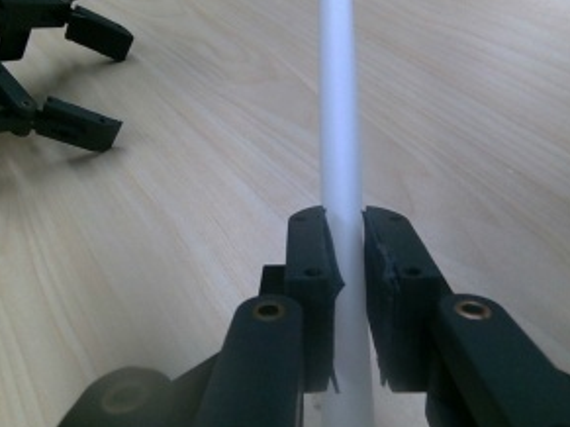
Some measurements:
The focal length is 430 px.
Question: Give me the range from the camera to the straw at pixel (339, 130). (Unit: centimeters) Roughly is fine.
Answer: 12 centimeters

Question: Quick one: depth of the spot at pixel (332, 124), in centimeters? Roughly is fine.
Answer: 12 centimeters

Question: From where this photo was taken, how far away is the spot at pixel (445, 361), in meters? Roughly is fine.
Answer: 0.07 meters

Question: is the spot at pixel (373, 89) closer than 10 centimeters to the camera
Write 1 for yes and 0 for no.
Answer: 0

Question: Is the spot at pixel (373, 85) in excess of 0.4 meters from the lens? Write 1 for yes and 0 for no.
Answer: 0

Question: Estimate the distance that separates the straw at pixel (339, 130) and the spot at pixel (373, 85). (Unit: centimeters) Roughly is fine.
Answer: 16 centimeters

